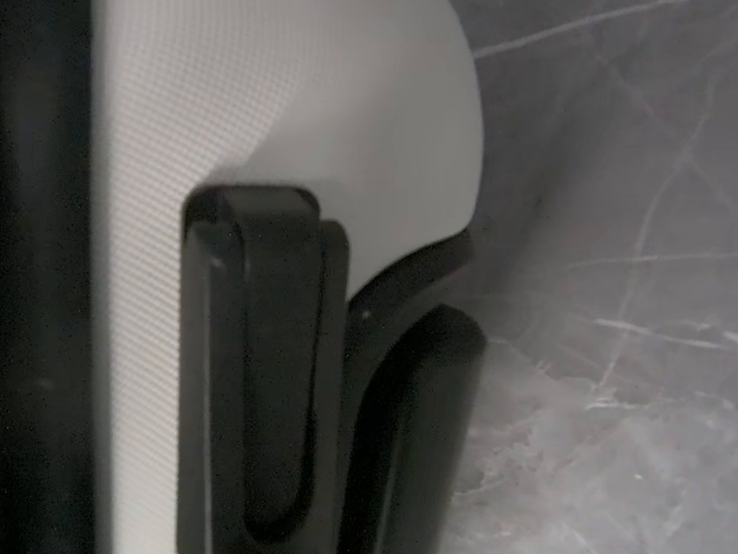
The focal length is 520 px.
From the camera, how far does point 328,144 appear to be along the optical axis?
86mm

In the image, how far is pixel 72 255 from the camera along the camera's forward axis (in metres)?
0.067

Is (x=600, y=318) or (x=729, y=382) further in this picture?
(x=600, y=318)

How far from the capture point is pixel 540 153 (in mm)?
215

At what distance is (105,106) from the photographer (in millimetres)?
67

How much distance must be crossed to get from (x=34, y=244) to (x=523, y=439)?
0.668 ft

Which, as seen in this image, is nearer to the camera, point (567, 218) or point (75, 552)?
point (75, 552)

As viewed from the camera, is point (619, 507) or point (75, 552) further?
point (619, 507)

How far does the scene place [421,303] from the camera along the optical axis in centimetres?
10.1

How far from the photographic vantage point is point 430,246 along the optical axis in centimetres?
10.2

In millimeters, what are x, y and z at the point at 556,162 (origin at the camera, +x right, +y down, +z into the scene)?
(64, -38, 211)

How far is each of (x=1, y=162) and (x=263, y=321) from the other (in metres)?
0.040

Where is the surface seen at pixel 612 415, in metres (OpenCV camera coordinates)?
(0.080, 0.045, 0.203)

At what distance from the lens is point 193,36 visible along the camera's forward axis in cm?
7.3

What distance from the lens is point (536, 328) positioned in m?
0.220

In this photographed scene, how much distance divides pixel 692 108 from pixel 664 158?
0.047 ft

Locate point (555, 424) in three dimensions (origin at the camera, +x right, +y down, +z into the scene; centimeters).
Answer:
(6.7, 5.3, 21.8)

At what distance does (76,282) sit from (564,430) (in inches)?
7.52

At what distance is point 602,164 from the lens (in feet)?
0.660

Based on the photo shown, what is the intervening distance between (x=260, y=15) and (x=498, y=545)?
0.225 meters

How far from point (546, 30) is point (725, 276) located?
0.320 ft

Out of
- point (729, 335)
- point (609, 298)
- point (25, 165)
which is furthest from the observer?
point (609, 298)

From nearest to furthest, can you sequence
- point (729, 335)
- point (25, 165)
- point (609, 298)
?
1. point (25, 165)
2. point (729, 335)
3. point (609, 298)
